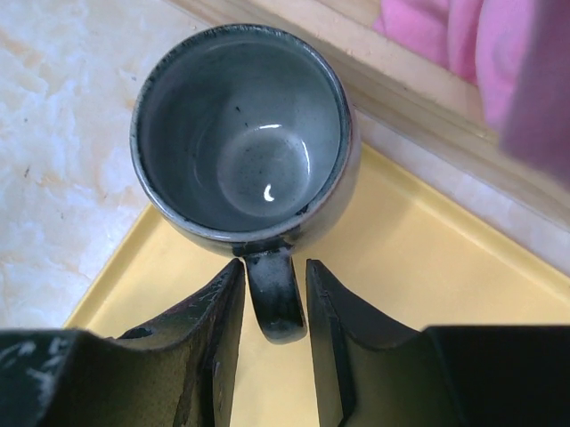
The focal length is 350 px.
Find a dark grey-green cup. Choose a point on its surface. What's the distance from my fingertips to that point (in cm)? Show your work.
Where the fingertips would meet: at (276, 263), depth ≈ 14.9 cm
Dark grey-green cup: at (240, 133), depth ≈ 15.5 cm
Ahead = object depth - fingertip depth = 15.5 - 14.9 = 0.6 cm
Right of the fingertips ≈ -1.6 cm
Down from the fingertips ≈ -5.7 cm
Distance = sqrt(ahead^2 + right^2 + down^2) = sqrt(0.6^2 + (-1.6)^2 + (-5.7)^2) = 6.0 cm
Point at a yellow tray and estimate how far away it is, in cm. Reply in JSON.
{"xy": [427, 294], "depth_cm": 19.9}
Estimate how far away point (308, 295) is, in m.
0.137
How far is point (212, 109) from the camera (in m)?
0.147
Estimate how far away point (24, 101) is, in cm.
22.5
